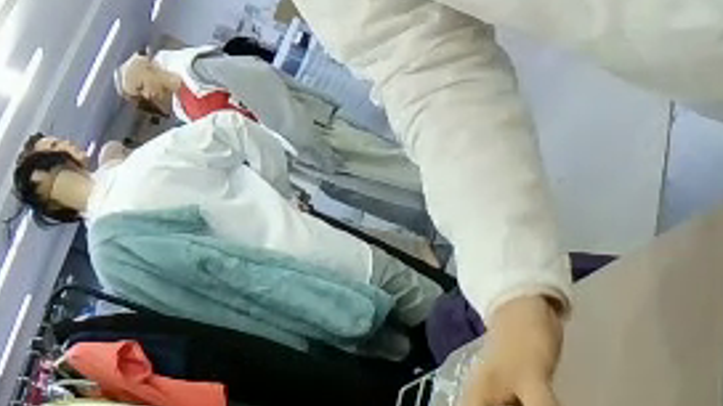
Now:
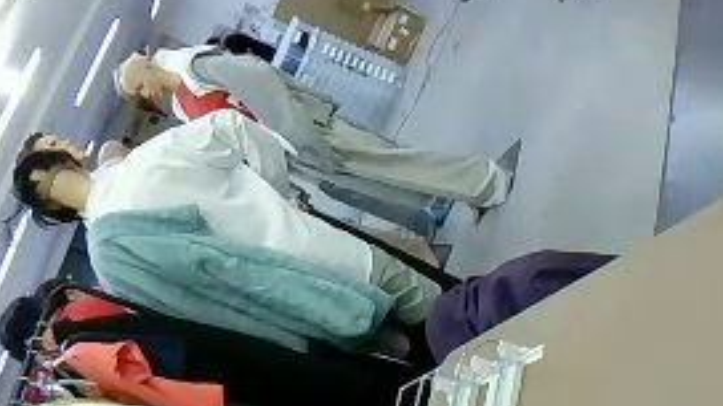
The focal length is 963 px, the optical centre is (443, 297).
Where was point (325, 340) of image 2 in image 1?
[325, 341]
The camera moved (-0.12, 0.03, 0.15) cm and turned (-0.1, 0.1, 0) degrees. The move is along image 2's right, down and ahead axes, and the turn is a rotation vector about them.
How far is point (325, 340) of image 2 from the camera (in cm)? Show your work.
Same point in image 1: (325, 341)
Lens distortion: small
Corrected for the turn = (325, 341) rotated by (0.1, -0.1, 0) degrees = (323, 339)
Shift in x = 323 − 325 = -2 px, too small to triangulate
Depth by eye ≈ 213.7 cm
